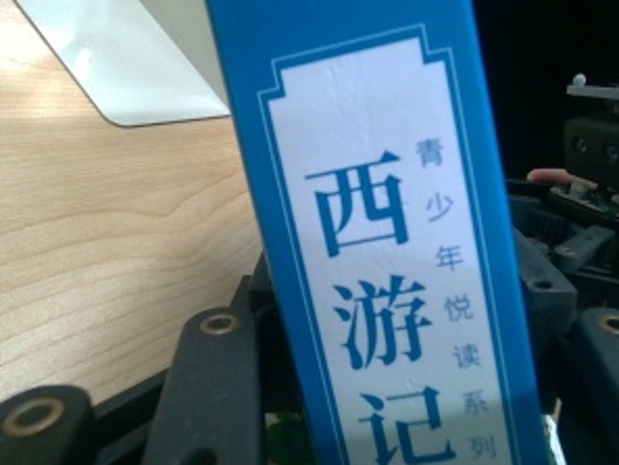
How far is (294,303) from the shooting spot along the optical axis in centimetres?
6.5

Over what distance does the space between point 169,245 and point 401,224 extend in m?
0.17

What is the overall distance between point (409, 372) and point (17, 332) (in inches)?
5.92

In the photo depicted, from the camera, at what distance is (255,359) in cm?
6.6

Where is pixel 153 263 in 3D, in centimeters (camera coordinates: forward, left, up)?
(20.7, 6.9, -1.4)

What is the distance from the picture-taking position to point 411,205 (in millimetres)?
60

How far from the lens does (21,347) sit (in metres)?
0.16

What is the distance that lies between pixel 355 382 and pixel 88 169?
0.639 feet

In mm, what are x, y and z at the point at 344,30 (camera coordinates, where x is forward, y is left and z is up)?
(56, -5, 26)

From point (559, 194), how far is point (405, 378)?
0.688 feet

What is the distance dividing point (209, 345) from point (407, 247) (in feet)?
0.11

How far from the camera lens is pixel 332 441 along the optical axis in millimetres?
69

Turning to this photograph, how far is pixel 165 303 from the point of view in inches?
7.80

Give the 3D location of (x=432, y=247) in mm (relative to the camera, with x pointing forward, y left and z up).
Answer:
(60, -17, -2)

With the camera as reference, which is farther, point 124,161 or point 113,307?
point 124,161

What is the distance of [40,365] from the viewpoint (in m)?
0.16

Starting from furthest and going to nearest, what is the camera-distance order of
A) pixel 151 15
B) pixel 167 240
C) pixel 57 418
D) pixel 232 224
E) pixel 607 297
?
pixel 151 15
pixel 232 224
pixel 167 240
pixel 607 297
pixel 57 418

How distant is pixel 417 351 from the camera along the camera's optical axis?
0.209 feet

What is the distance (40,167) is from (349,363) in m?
0.19

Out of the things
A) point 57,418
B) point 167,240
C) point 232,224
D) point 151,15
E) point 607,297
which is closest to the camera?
point 57,418

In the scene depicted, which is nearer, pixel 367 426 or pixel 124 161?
pixel 367 426

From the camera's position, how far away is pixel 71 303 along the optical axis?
17.8 cm

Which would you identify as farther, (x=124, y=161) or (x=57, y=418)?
(x=124, y=161)
